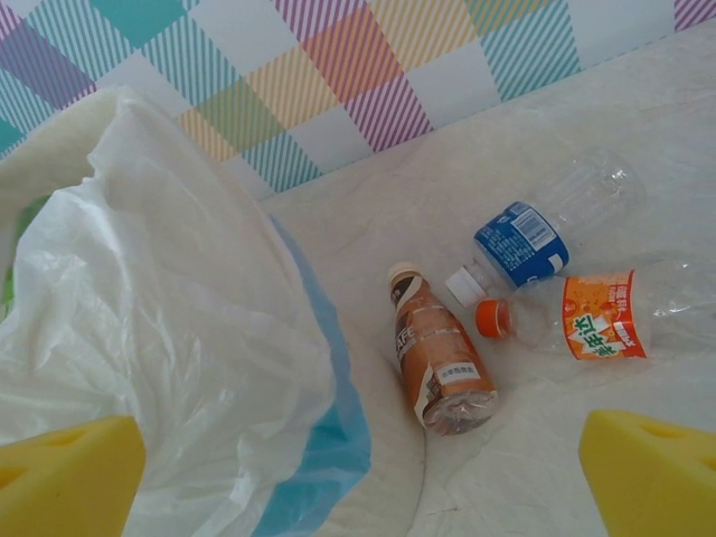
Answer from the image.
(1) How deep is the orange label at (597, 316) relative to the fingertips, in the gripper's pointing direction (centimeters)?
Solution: Around 17.0 cm.
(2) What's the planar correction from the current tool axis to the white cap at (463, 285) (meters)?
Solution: Right by 0.087 m / down by 0.096 m.
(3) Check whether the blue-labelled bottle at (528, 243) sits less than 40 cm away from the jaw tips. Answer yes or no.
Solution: Yes.
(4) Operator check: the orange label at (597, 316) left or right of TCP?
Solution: Right.
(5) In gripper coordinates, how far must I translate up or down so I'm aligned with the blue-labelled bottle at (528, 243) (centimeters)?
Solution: Down by 5.5 cm.
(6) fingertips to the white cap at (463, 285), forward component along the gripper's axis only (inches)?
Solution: Around 9.7 in.
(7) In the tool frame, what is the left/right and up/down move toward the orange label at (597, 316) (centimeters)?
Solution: Right by 15.4 cm / down by 7.7 cm.
